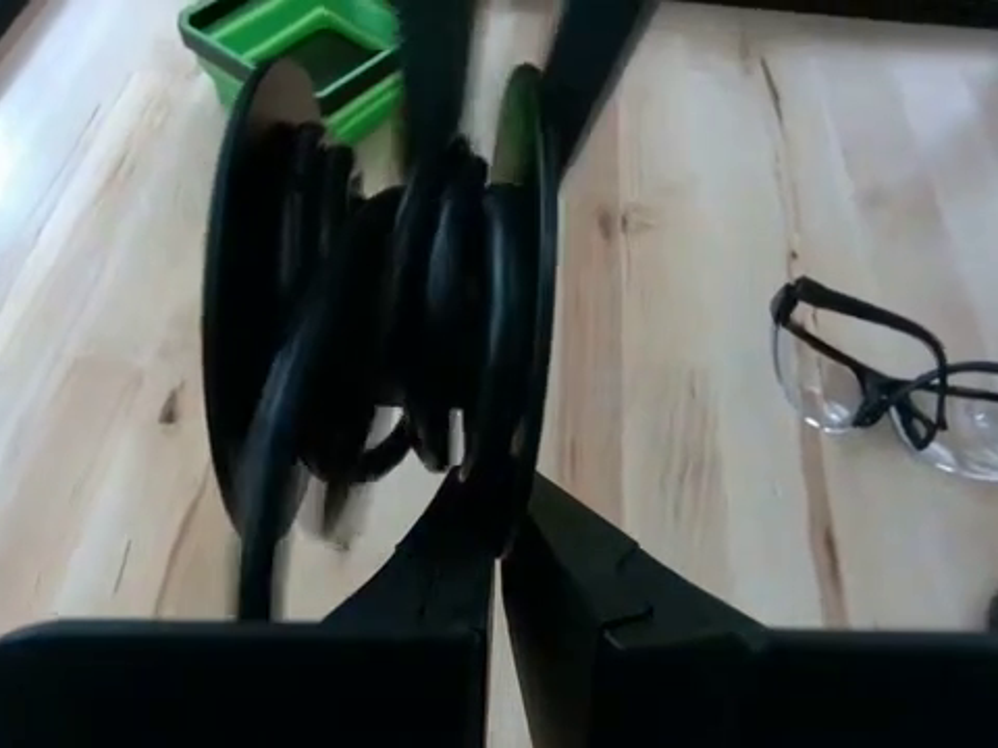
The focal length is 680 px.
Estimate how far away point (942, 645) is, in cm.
3.5
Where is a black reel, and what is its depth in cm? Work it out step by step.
Pixel: (379, 291)
Edge pixels: (204, 338), (549, 346)
Span in the image = √((549 − 204)² + (346 − 338)²) = 345 px
True span ≈ 4.6 cm
Depth = focal length × true span ÷ span in the image = 680 × 4.6 ÷ 345 = 9.1 cm
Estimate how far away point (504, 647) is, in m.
0.256
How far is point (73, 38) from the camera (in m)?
0.474
